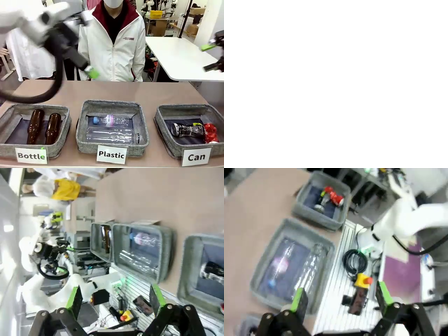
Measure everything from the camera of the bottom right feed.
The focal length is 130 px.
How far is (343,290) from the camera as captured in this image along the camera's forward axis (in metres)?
0.675

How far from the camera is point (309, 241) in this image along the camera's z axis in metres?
0.491

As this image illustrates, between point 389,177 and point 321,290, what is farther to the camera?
point 389,177

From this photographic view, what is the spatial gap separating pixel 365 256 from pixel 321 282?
448mm

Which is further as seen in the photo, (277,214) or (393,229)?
(393,229)

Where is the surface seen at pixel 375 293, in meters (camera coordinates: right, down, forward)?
(0.249, 0.253, 0.762)

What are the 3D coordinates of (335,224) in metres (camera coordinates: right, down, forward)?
(-0.001, -0.123, 0.529)

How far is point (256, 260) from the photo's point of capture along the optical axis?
394 millimetres

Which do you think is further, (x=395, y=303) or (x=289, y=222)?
(x=289, y=222)

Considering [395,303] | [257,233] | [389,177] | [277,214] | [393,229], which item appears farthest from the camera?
[389,177]

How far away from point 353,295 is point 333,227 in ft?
1.177

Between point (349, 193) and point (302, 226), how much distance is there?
14.34 inches

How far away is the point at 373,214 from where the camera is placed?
205.4 centimetres

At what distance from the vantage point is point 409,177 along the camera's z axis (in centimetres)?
231.0

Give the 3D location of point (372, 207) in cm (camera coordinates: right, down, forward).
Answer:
(62.8, -79.6, 203.3)

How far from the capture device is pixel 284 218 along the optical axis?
39.2 cm

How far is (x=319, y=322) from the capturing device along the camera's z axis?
55.5 cm

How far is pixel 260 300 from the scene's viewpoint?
1.159 feet

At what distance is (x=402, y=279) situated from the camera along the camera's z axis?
0.800m

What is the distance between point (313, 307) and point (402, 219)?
519 mm

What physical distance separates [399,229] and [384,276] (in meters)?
0.360

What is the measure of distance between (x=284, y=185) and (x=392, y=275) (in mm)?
850

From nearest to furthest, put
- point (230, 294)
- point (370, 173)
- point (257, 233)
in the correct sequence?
1. point (230, 294)
2. point (257, 233)
3. point (370, 173)
